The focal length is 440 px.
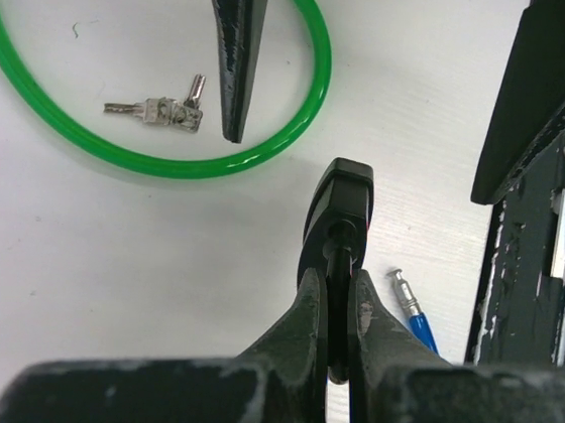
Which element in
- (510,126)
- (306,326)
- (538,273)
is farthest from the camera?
(538,273)

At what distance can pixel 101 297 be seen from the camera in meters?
0.270

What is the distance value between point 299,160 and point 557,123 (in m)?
0.191

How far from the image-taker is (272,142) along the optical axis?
0.289 m

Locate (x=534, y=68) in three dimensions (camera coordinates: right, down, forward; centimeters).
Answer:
(8.1, -4.6, 13.0)

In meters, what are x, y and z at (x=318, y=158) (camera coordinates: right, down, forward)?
(0.025, -0.036, 0.298)

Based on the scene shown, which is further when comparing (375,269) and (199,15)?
(199,15)

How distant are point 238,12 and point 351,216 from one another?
0.080 meters

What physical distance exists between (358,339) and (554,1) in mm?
122

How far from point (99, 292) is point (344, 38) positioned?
23.6cm

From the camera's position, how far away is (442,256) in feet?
0.951

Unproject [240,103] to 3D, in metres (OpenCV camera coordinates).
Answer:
(-0.012, -0.032, 0.134)

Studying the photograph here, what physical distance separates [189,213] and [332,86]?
0.132m

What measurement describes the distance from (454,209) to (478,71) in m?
0.115

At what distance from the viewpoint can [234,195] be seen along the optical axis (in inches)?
11.36

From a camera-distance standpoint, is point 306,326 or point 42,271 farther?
point 42,271

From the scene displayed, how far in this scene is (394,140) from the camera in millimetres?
305

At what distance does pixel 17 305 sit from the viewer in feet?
0.875

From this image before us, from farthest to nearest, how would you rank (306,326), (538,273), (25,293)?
(538,273)
(25,293)
(306,326)

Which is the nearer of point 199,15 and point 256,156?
point 256,156

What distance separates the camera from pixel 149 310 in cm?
27.0

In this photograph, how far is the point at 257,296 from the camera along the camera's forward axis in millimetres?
276

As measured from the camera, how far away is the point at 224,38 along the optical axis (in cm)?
12.1
